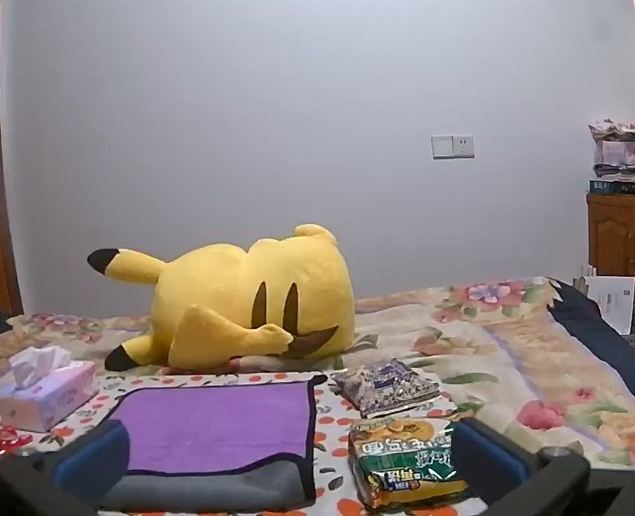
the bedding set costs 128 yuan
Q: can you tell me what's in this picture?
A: a big yellow plush toy lies on its side on a bed with floral bedding, along with a tissue box, a purple cloth-like mat and a couple of packaged items, with two dark gripper fingers at the bottom.
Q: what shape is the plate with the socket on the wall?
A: it's roughly square.
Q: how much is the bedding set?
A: the bedding set costs 128 yuan.
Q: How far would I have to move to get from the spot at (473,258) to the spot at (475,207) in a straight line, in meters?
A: ~0.21 m
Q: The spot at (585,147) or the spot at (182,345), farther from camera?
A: The spot at (585,147)
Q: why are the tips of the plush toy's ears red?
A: they're black, not red.
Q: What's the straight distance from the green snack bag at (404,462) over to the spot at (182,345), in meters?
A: ~0.51 m
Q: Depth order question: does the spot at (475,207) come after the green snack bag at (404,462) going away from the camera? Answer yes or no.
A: Yes
